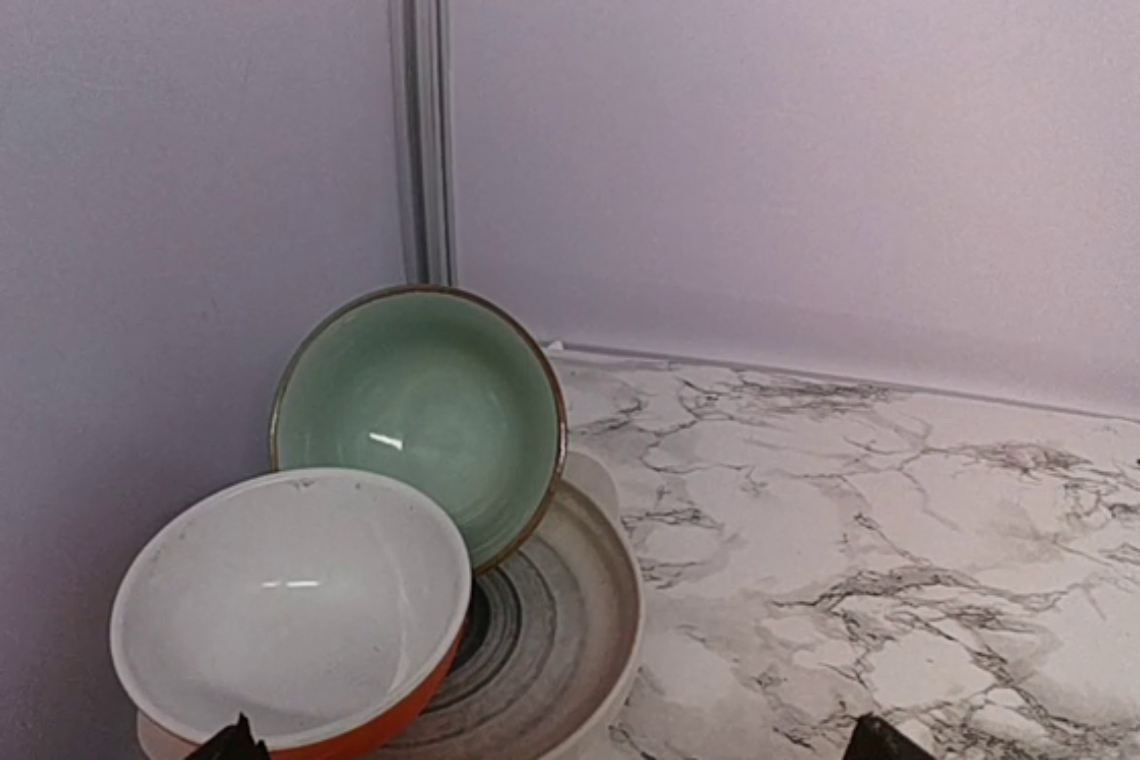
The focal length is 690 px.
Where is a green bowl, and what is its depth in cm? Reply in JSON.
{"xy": [423, 389], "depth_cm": 28.9}
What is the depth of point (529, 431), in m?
0.27
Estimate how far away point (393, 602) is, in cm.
23.3
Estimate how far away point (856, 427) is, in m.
0.39
